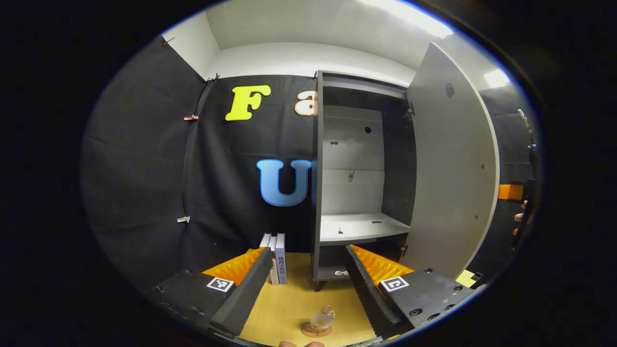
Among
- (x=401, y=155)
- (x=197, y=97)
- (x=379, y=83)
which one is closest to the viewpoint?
(x=379, y=83)

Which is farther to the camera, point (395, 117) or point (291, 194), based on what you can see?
point (291, 194)

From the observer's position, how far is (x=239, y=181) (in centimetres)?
83.5

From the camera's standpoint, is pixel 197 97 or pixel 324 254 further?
pixel 197 97

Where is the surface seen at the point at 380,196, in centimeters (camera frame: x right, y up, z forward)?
(37.4, -12.6, 73.4)

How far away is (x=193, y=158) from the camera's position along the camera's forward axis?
2.482 feet

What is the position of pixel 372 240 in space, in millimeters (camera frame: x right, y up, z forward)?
(346, -402, 711)

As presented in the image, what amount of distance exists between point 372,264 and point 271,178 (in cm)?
80.5

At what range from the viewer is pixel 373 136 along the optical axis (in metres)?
0.737

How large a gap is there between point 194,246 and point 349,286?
37.89 inches

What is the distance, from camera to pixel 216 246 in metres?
0.792

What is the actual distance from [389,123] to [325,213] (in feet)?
1.989

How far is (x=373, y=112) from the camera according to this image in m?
0.738

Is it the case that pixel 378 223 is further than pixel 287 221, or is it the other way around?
pixel 287 221

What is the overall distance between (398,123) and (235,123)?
911mm

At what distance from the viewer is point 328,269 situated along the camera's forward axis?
0.501 meters

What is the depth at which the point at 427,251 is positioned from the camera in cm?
32.2

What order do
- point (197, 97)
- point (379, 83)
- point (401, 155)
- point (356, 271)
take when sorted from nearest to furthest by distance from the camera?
point (356, 271)
point (379, 83)
point (401, 155)
point (197, 97)

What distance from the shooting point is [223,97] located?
0.819 metres

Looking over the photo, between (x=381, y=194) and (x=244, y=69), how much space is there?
55.45 inches

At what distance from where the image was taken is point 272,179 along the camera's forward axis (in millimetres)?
859

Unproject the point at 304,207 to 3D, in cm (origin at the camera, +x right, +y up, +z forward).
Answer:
(-1.9, -21.7, 87.3)

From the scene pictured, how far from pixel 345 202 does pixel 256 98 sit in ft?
2.991
